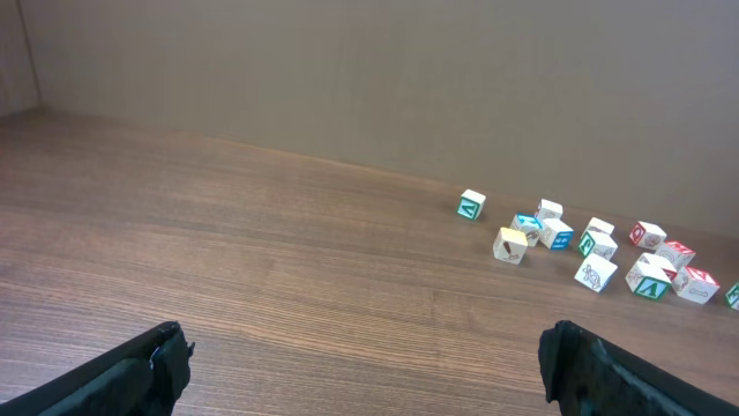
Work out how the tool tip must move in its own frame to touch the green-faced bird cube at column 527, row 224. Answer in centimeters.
Go 20.4 cm right, 16.2 cm down and 35.9 cm forward.
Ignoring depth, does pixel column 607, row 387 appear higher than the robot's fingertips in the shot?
No.
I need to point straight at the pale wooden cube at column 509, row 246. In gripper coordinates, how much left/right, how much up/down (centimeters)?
To line the gripper up with the pale wooden cube at column 509, row 246 in its own frame, it should move 16.7 cm right and 16.7 cm down.
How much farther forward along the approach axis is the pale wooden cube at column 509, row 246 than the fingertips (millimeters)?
Still 313 mm.
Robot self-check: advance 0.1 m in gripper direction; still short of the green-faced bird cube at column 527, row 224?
yes
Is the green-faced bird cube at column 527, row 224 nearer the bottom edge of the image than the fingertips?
No.
